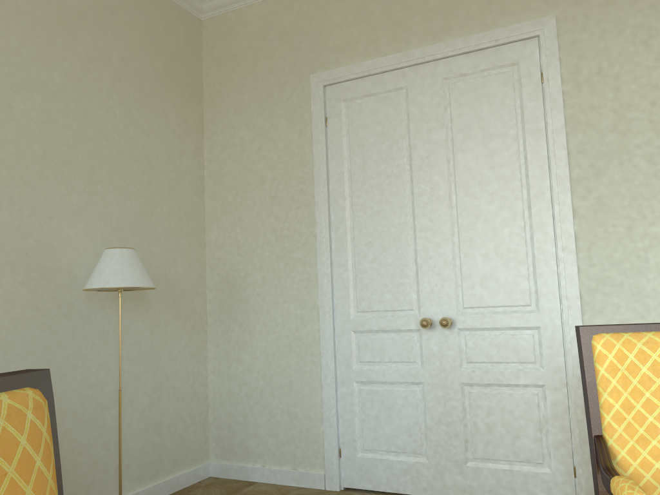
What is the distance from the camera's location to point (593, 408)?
5.63 ft

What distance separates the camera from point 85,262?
334cm

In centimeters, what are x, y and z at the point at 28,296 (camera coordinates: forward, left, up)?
(300, 158, -26)

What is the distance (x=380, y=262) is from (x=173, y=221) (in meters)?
1.50

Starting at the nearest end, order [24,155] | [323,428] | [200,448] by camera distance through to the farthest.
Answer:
[24,155], [323,428], [200,448]

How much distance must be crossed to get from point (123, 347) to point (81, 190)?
99 cm

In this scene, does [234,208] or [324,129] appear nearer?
[324,129]

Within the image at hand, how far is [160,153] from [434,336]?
7.35ft

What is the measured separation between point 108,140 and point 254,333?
162 cm

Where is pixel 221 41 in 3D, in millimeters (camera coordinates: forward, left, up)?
(4439, 843, 1599)

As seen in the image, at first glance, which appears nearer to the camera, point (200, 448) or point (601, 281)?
point (601, 281)

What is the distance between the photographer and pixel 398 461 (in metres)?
3.56

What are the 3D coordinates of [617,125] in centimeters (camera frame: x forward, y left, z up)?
(315, -158, 67)

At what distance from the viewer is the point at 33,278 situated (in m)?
3.03

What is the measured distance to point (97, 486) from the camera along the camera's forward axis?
3283 millimetres

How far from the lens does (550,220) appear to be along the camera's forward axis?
3272 millimetres

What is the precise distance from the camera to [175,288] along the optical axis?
13.2ft

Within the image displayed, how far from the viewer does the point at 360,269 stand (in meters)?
3.78

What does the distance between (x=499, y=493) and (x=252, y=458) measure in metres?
1.69

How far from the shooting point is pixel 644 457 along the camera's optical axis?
1.63 m

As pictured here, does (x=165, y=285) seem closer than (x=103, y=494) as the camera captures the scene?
No

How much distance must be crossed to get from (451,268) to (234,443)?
6.58ft

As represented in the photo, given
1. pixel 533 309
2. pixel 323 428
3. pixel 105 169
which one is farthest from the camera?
pixel 323 428
